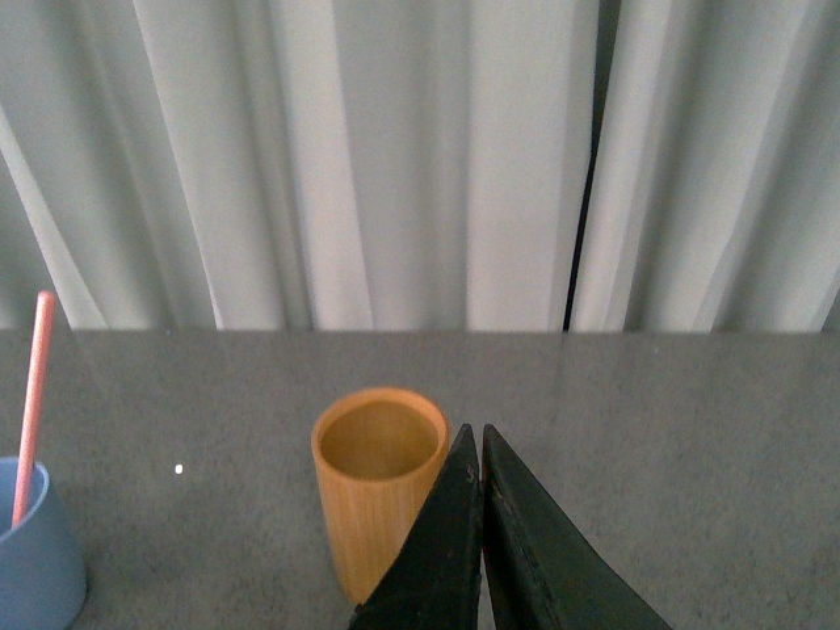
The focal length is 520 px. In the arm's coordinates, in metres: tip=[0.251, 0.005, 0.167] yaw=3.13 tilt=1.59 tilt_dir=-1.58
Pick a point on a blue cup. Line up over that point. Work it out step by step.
Blue cup: at (42, 567)
Going straight down, the gripper lands: below the image
Offset right in the image ≈ -0.236 m
Offset up in the image ≈ 0.118 m
Image right, in the arm's axes = (cos(yaw), sin(yaw)) = (cos(3.13), sin(3.13)) = (-1.000, 0.012)
Image up, in the arm's axes = (-sin(yaw), cos(yaw)) = (-0.012, -1.000)
Move = offset right × image right + offset up × image up = -0.236 × (-1.000, 0.012) + 0.118 × (-0.012, -1.000) = (0.235, -0.121) m
Target = tip + move = (0.251, 0.005) + (0.235, -0.121) = (0.486, -0.116) m
Length of the move = √(0.235² + (-0.121)²) = 0.264 m
Lined up already (within 0.02 m)? 0.264 ≥ 0.02, so no
